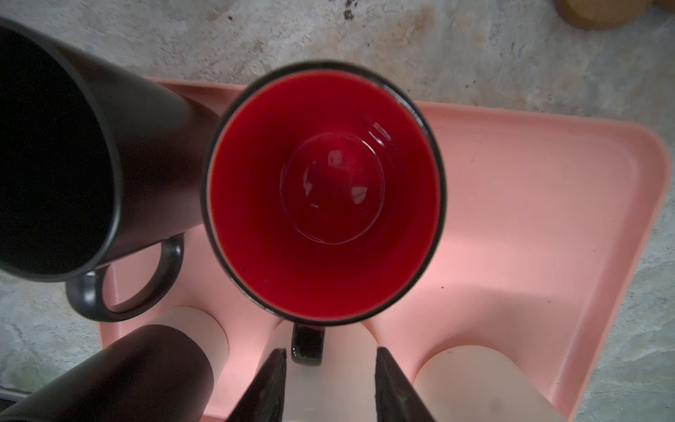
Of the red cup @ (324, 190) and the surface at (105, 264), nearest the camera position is the surface at (105, 264).
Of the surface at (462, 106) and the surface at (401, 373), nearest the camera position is the surface at (401, 373).
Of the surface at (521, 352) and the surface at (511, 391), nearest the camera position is the surface at (511, 391).
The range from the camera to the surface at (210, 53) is 0.16 metres.
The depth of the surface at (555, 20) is 0.14 metres.
